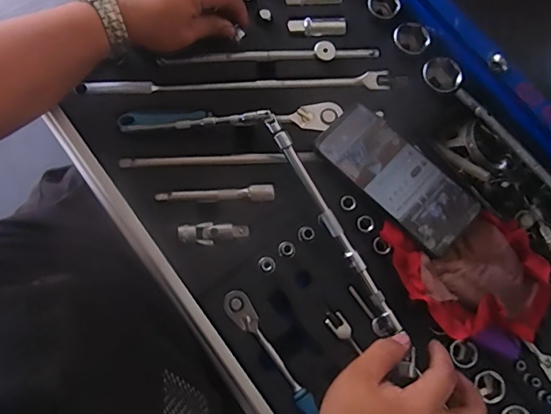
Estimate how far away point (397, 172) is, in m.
0.47
